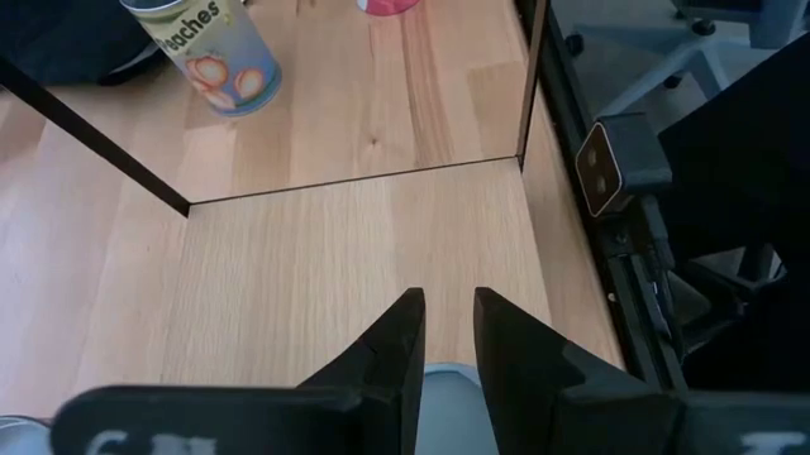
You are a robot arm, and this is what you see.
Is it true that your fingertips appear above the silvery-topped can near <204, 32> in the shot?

No.

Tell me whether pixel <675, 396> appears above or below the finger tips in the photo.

Below.

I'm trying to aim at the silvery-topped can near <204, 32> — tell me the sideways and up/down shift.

145mm left, 88mm up.

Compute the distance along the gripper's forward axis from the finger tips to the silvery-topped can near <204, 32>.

About 198mm.

